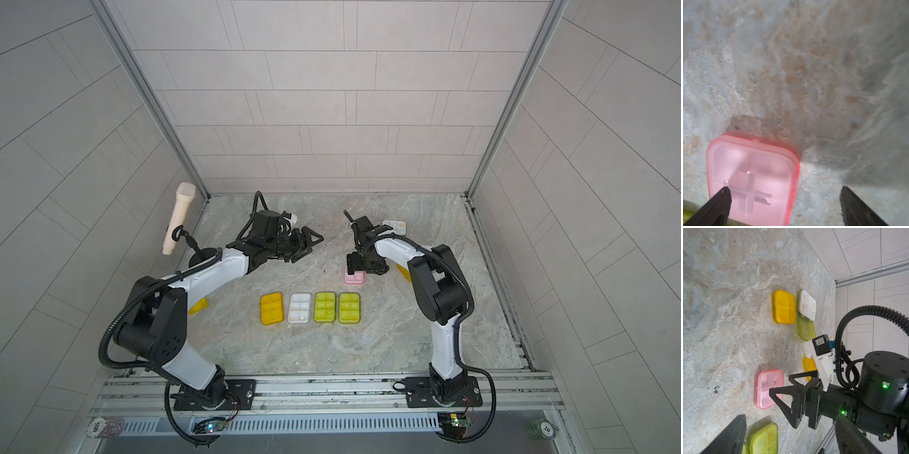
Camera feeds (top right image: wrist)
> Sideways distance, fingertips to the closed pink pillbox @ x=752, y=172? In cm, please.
2.5 cm left
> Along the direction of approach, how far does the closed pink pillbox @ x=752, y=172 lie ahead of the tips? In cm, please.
1.0 cm
